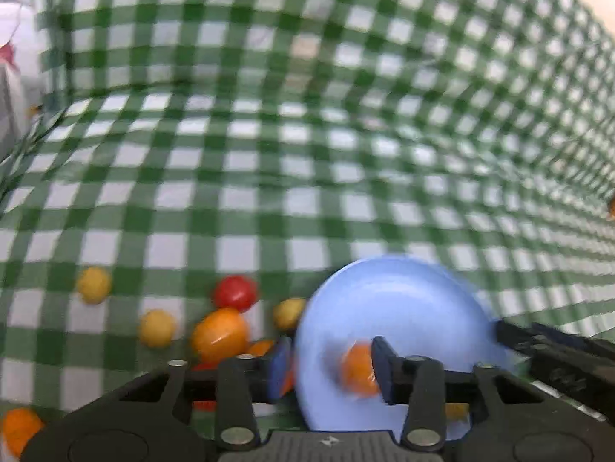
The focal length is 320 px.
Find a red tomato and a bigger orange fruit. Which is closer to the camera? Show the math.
Red tomato: at (237, 292), depth ~ 22.3 cm
Bigger orange fruit: at (221, 337), depth ~ 19.3 cm
Compare the depths: 19.3 < 22.3
Closer: bigger orange fruit
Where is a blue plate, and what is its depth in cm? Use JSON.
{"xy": [400, 298], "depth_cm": 27.9}
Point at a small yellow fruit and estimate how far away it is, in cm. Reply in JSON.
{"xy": [93, 285], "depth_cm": 18.1}
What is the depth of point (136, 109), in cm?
31.2
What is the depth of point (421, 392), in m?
0.078
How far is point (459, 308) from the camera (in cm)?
29.5
